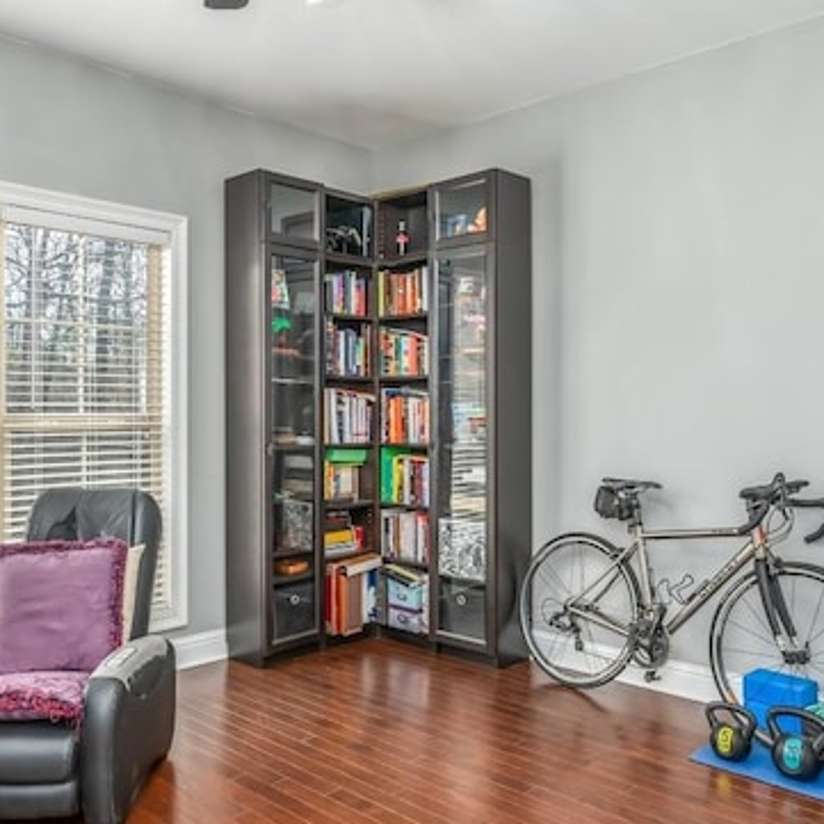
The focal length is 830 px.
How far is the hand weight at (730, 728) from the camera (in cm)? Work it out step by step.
Endpoints: (730, 702), (730, 761)
Actual span ~ 22.4 cm
Span in the image = 761 - 702 = 59 px
Depth = focal length * actual span / span in the image = 830 * 22.4 / 59 = 315.1 cm
